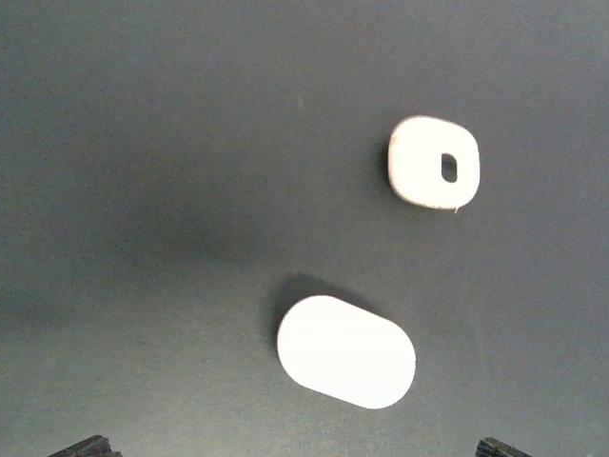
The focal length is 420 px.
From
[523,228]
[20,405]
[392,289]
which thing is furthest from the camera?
[523,228]

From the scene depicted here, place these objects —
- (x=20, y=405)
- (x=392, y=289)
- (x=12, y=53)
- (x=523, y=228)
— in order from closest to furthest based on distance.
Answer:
(x=20, y=405), (x=12, y=53), (x=392, y=289), (x=523, y=228)

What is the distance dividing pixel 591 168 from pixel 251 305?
0.886 ft

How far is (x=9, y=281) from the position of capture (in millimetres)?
152

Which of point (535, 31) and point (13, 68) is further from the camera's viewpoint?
point (535, 31)

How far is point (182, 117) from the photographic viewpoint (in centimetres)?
19.0

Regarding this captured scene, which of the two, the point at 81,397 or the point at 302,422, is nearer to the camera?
the point at 81,397

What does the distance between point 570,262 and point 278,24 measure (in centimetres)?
23.7

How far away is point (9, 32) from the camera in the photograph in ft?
0.550

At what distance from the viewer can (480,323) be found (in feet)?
0.775

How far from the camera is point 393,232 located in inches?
8.82

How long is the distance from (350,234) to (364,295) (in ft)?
0.104

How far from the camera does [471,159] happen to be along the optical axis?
22.8 centimetres

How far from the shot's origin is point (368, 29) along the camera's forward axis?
244 millimetres

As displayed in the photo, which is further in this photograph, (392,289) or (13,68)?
(392,289)

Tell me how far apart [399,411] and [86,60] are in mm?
220

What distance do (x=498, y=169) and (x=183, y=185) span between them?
7.67 inches

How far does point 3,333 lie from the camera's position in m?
0.148

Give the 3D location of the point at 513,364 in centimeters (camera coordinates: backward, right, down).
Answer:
(-24.0, 12.1, 7.8)

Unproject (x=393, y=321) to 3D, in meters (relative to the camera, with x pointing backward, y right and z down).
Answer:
(-0.214, 0.046, 0.048)

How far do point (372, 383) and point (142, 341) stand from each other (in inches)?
3.96

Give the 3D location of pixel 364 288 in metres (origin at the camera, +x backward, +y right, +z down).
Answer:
(-0.211, 0.030, 0.030)

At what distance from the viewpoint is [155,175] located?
0.180 m
